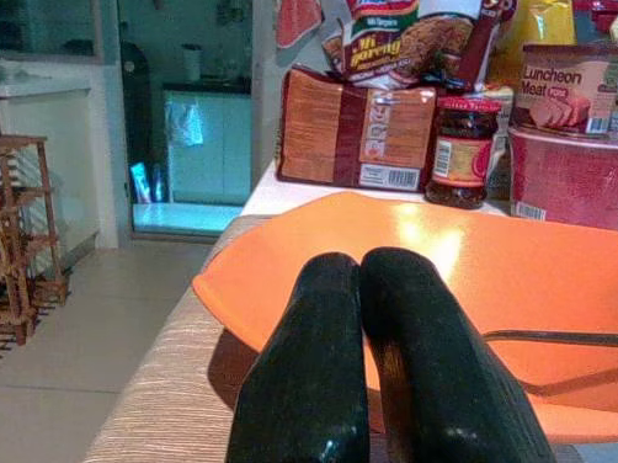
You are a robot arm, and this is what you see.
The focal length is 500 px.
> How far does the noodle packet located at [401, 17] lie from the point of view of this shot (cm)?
50.2 centimetres
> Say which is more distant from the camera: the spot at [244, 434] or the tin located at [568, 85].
the tin located at [568, 85]
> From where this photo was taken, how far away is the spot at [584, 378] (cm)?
19.5 centimetres
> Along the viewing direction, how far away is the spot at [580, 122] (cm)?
43.3 centimetres
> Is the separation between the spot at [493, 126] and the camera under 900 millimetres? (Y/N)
Y
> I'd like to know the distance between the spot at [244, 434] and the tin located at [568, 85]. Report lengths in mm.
472 millimetres
